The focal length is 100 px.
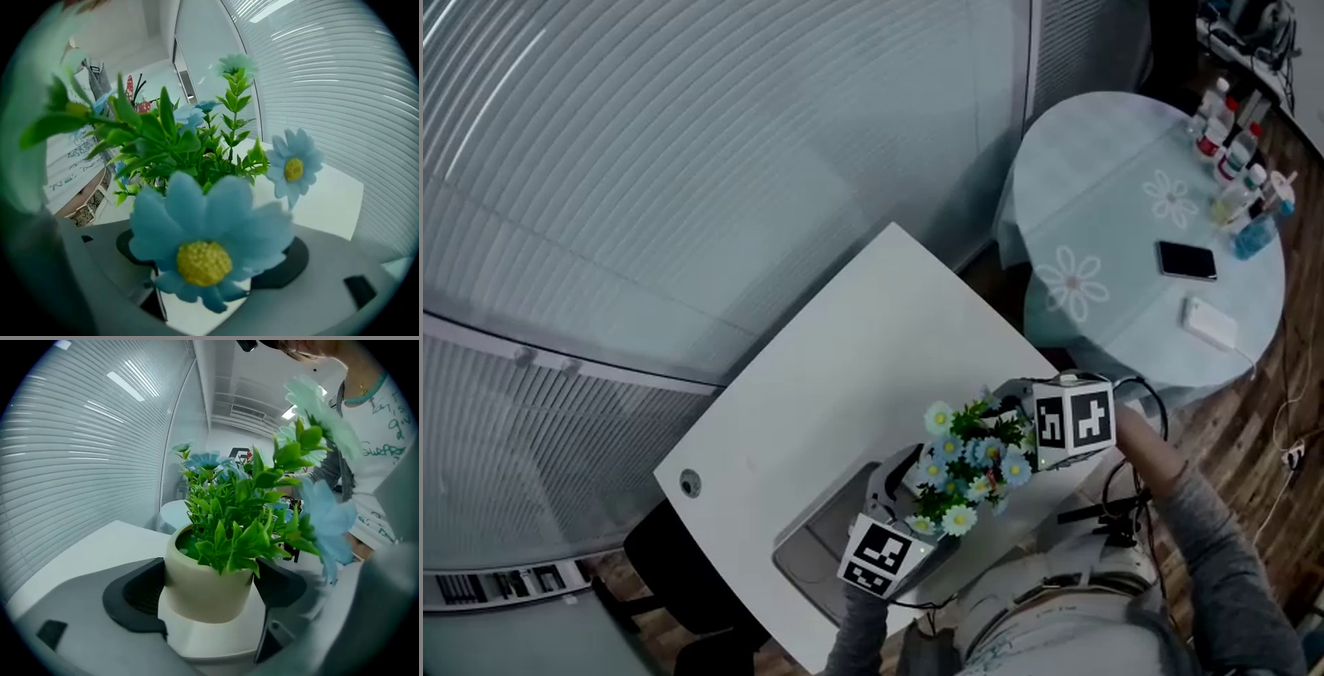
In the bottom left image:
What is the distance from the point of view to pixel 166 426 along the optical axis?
2.070 feet

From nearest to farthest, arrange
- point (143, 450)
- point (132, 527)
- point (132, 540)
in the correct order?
point (132, 540)
point (132, 527)
point (143, 450)

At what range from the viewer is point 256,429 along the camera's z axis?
7.400 feet

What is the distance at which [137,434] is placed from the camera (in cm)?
40.9

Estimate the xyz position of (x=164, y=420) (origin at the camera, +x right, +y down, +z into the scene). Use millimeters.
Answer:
(-352, -682, 573)

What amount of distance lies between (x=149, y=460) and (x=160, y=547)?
0.620 metres

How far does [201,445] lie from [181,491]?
53.78 inches

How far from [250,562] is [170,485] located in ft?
3.622

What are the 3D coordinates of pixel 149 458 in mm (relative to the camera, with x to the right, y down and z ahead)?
(-421, -356, 588)

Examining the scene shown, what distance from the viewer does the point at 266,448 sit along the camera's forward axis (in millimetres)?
2709

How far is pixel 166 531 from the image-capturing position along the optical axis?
55.6cm

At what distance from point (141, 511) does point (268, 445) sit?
3862 mm

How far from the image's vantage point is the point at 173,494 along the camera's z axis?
1.193 m

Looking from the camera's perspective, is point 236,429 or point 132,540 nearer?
point 132,540

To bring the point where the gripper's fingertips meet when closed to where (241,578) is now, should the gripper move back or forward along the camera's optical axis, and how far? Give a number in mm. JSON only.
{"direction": "back", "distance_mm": 37}

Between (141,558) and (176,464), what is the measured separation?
41.18 inches

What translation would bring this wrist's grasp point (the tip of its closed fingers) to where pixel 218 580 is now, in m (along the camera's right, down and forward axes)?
(-0.001, 0.006, -0.039)

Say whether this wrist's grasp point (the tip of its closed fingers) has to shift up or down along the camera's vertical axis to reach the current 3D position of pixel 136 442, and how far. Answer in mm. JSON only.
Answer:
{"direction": "up", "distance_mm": 436}

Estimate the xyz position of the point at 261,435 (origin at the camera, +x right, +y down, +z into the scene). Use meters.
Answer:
(1.700, -2.417, 2.614)

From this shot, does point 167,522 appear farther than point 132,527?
Yes

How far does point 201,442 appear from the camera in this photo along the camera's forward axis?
196.3cm

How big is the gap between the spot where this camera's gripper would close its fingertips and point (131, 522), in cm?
68.0

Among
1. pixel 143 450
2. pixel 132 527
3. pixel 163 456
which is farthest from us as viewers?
pixel 163 456

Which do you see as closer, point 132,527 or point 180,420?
point 132,527

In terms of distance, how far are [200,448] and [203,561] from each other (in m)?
2.404

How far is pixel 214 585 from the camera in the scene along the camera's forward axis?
0.234 feet

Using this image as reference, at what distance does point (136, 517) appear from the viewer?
0.594 metres
